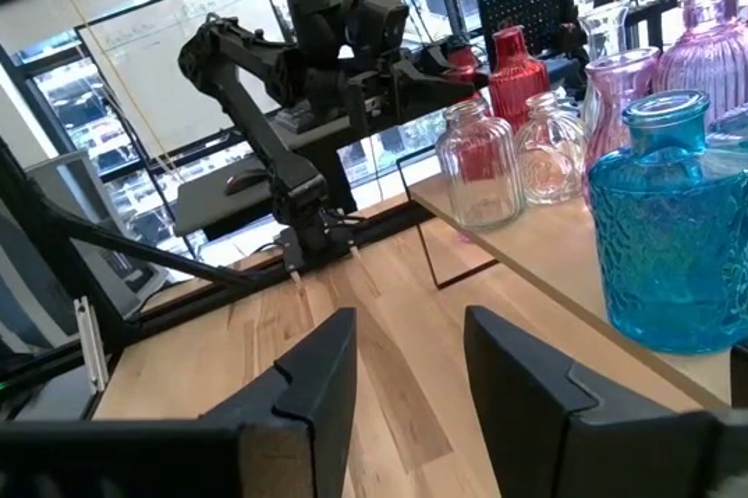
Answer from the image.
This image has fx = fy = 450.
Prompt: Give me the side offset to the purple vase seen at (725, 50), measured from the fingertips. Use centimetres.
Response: 19.0 cm to the right

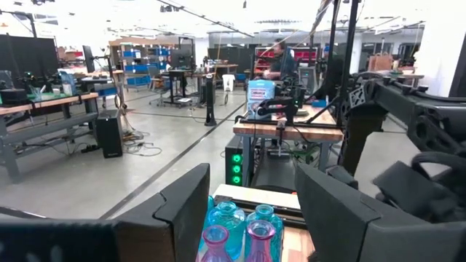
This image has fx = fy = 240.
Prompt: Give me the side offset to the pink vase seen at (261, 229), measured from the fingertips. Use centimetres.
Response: 2.4 cm to the right

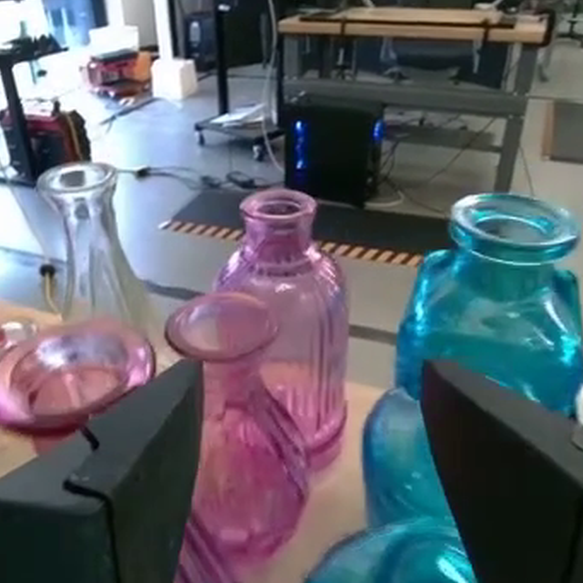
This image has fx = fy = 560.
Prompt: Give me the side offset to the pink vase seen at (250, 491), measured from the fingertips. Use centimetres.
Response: 1.6 cm to the left

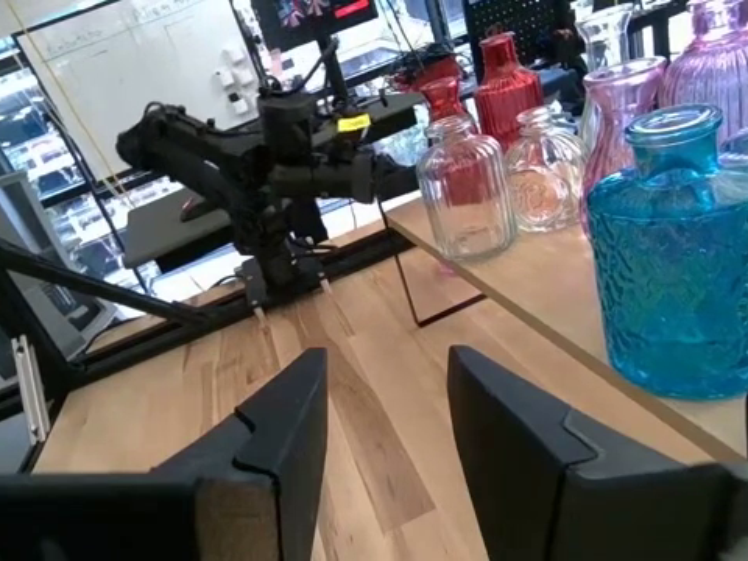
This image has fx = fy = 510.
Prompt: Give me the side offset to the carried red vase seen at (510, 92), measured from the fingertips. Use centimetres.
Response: 13.4 cm to the right

